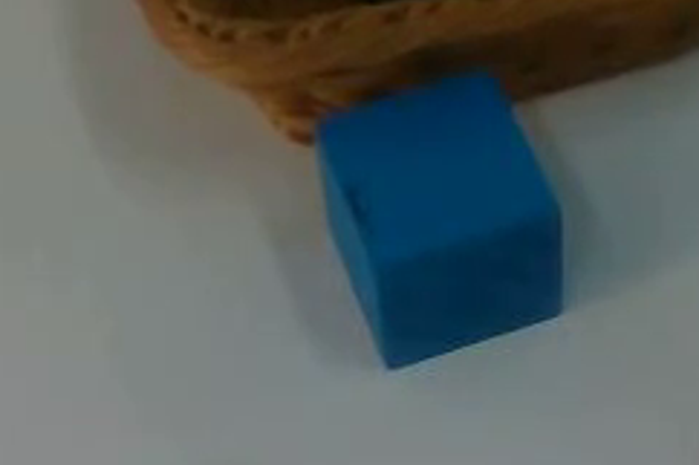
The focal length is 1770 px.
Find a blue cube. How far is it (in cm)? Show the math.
Pixel: (440, 212)
Opposite edges: (404, 93), (484, 338)
Apparent span = sqrt((484 - 404)^2 + (338 - 93)^2) = 258 px
Real span ≈ 6.6 cm
Distance = focal length * real span / apparent span = 1770 * 6.6 / 258 = 45.3 cm
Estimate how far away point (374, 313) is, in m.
0.44
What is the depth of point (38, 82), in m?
0.53
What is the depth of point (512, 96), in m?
0.50
